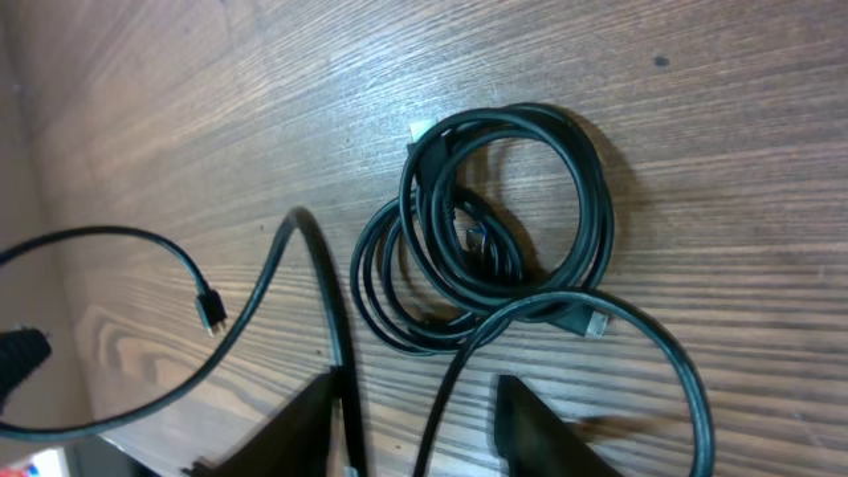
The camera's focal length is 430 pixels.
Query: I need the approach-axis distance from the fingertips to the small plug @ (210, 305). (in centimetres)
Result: 15.4 cm
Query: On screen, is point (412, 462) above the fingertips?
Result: no
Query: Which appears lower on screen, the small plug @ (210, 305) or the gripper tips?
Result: the gripper tips
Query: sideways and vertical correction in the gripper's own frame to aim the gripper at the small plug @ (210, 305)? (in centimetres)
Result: left: 13.3 cm and down: 7.9 cm
